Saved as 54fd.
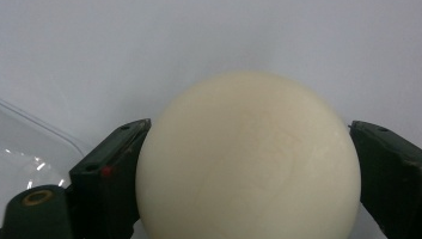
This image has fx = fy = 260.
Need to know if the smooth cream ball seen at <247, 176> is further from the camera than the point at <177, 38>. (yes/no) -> no
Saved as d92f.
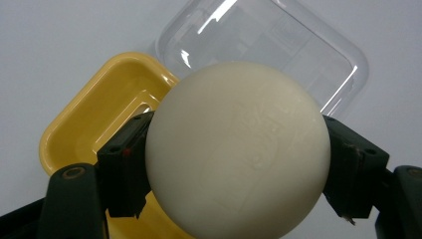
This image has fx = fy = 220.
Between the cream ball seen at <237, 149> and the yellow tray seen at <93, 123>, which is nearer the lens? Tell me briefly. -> It looks like the cream ball is nearer.
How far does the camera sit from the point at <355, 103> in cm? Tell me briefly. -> Roughly 15.8 cm.
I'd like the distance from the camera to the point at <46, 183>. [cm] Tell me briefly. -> 16.4 cm or so.
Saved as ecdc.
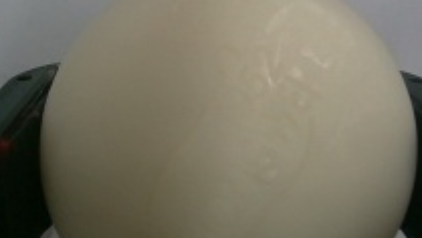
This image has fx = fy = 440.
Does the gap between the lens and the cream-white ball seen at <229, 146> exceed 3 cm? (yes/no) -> yes
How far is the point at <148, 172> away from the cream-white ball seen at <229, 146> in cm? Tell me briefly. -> Around 1.3 cm.
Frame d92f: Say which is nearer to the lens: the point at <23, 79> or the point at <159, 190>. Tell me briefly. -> The closer one is the point at <159, 190>.
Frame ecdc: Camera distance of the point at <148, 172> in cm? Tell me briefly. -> Estimated at 6.7 cm.
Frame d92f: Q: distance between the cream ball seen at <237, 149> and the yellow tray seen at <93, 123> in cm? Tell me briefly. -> I'd say 11.7 cm.
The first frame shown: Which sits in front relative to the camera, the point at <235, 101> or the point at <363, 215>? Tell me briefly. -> It's the point at <235, 101>.
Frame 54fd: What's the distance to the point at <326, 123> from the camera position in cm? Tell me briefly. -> 7.0 cm.
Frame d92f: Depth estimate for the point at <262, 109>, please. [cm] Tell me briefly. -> I'd estimate 6.8 cm.
